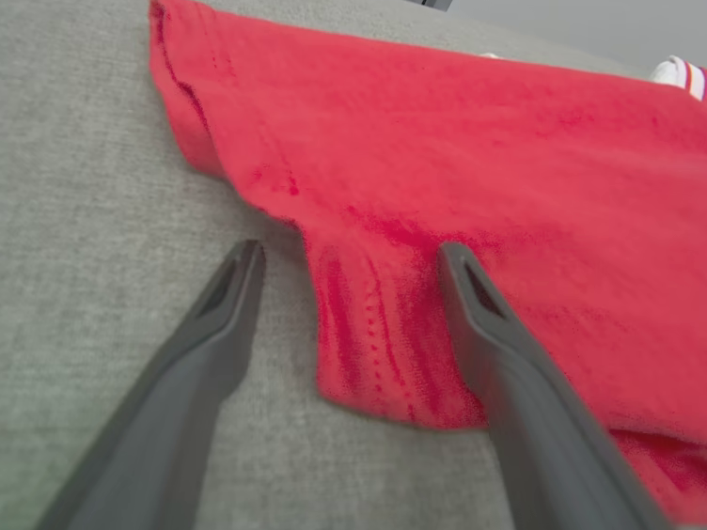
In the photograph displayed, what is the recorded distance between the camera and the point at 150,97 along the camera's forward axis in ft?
0.397

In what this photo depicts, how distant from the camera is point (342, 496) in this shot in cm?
8.4

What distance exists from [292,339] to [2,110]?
86 mm

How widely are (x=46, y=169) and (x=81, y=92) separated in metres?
0.028

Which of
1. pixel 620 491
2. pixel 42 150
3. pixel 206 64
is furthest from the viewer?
pixel 206 64

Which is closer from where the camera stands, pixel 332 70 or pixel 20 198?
pixel 20 198

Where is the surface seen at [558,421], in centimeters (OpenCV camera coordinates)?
(2.9, 2.2, 6.5)

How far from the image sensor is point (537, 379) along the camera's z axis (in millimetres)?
70

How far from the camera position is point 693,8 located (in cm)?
54.1

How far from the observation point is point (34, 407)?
76 mm

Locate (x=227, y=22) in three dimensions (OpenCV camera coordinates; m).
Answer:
(-0.040, -0.078, 0.143)

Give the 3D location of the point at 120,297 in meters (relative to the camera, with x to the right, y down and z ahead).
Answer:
(-0.044, 0.006, 0.090)

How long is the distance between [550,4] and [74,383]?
64.5 centimetres

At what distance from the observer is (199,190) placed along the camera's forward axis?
11.0cm

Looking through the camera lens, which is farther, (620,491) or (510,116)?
(510,116)

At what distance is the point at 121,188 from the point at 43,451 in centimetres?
5.5

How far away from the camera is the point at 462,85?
0.154 m

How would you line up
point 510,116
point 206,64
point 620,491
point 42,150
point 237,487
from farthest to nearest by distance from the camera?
point 510,116, point 206,64, point 42,150, point 237,487, point 620,491

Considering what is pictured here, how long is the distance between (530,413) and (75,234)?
0.295ft

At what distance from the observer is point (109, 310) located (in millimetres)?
88

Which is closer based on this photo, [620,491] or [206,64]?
[620,491]

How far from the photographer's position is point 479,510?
0.089 metres

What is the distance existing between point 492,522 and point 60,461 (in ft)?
0.245
